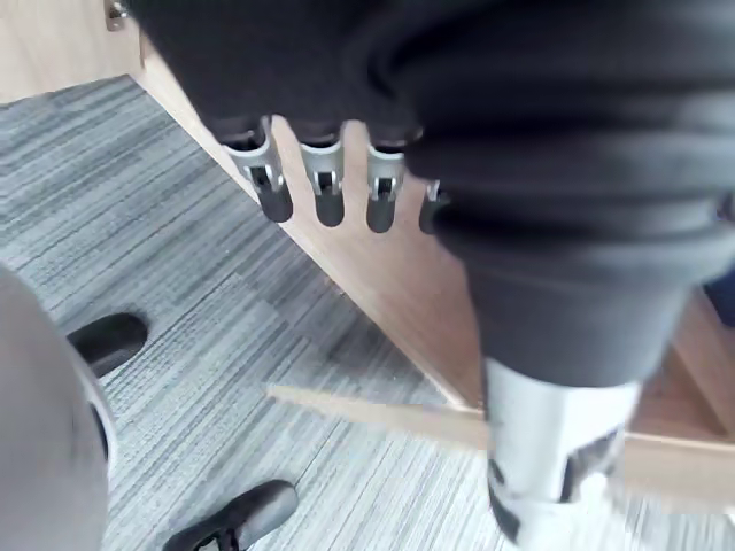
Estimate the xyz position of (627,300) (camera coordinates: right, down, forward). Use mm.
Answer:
(48, 3, 66)

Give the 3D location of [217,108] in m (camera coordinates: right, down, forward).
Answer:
(-0.034, -0.037, 0.073)

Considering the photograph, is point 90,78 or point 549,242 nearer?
point 549,242

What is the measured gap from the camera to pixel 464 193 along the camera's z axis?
0.069m

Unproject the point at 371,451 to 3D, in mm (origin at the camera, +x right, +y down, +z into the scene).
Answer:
(-10, 307, 638)

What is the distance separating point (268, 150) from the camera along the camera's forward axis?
118 millimetres

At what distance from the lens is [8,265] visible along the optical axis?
43.4 cm

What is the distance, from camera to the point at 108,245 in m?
0.489

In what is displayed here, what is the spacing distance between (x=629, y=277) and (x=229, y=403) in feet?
1.891

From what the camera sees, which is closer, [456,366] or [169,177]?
[169,177]

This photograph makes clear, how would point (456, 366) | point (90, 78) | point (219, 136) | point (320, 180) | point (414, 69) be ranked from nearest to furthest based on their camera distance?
1. point (414, 69)
2. point (219, 136)
3. point (320, 180)
4. point (90, 78)
5. point (456, 366)

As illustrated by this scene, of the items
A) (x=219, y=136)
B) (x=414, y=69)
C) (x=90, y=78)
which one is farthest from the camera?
(x=90, y=78)

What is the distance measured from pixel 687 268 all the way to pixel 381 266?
57.3 cm

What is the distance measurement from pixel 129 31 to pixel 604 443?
61.2 cm

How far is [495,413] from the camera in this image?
108mm

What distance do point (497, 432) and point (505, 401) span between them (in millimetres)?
18

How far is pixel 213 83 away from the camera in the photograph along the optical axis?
2.72 inches

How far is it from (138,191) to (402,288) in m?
0.447

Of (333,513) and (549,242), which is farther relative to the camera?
(333,513)

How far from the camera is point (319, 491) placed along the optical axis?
580mm

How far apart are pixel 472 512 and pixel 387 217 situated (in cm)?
79.1

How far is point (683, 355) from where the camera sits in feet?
1.169

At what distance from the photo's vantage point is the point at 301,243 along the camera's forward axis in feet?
2.055
